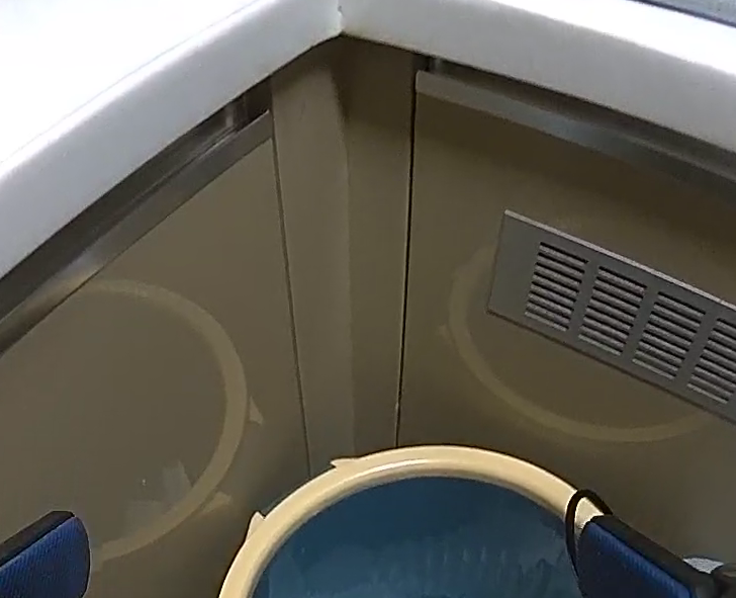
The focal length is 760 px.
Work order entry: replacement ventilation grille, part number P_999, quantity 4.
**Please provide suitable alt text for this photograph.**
Cream-rimmed round container in a corner of reflective panels, viewed between two gripper fingers.

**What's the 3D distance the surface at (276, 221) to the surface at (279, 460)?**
around 21.4 cm

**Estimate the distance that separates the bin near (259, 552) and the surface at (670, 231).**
around 34.7 cm

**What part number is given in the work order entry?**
The part number given is P_999.

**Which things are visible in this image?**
A round container with a cream rim, brownish panels, a grey slotted vent, a white ledge and two blue-padded gripper fingers are visible.

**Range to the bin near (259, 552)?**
around 51.1 cm

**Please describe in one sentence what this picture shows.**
The picture shows a round, cream-rimmed container with a blue interior standing in a corner between glossy brownish panels beneath a white ledge, with blue-padded gripper fingers at the lower edges.

